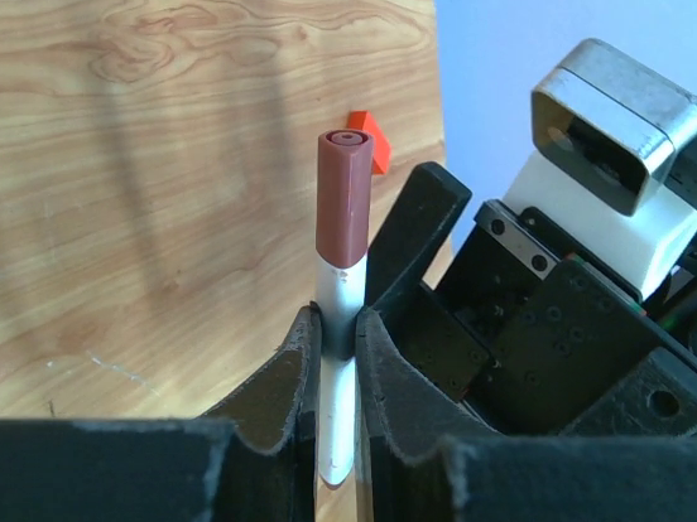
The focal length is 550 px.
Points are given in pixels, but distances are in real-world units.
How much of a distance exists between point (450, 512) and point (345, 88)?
1.253 ft

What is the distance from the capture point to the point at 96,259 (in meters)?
0.214

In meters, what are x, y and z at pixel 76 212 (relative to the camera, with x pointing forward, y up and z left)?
(0.206, 0.019, 0.103)

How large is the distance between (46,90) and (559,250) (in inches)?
7.55

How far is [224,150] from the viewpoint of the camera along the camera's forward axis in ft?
0.914

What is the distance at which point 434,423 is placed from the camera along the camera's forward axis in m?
0.077

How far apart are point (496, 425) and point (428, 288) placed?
0.059 m

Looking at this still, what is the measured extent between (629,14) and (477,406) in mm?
483

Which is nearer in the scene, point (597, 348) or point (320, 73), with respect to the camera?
point (597, 348)

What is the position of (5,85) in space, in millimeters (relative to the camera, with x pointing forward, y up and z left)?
(180, 59, 115)

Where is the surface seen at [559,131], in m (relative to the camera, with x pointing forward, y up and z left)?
(0.166, 0.040, -0.065)

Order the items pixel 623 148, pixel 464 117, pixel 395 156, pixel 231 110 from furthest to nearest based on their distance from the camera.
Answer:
1. pixel 464 117
2. pixel 395 156
3. pixel 231 110
4. pixel 623 148

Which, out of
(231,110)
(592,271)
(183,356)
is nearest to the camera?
(592,271)

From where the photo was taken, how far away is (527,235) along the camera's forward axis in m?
0.194

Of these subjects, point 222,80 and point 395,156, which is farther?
point 395,156

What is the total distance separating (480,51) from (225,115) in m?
0.406

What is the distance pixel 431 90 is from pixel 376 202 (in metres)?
0.173

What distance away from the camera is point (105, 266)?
0.717 ft

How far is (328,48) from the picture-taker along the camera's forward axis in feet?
1.201

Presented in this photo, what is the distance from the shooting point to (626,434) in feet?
0.534

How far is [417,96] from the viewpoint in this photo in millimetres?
515

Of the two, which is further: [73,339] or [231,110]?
[231,110]

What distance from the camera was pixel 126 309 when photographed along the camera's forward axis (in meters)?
0.229
